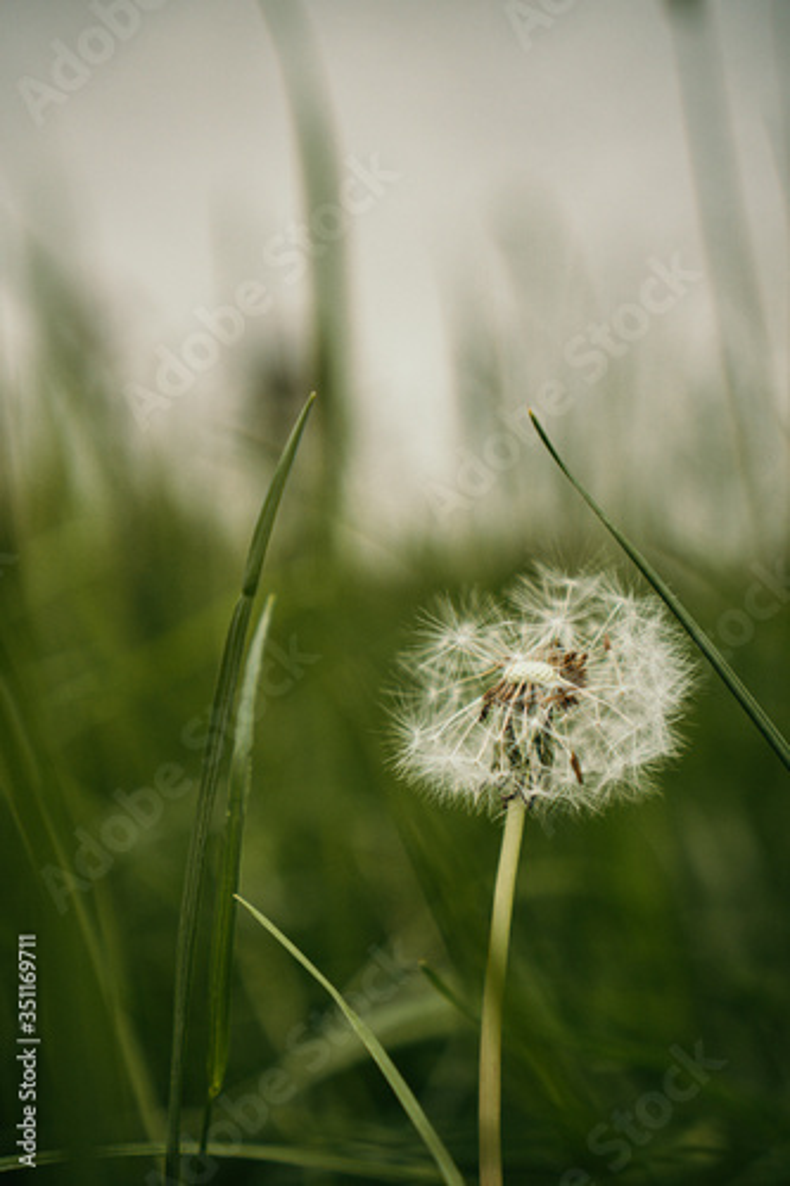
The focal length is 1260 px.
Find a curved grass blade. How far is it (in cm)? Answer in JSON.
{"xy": [231, 869], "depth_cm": 16.9}
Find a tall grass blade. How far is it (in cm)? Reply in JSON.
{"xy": [209, 786], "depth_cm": 16.8}
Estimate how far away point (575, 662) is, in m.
0.195
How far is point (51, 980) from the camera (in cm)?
17.3
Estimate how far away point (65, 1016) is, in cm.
17.1
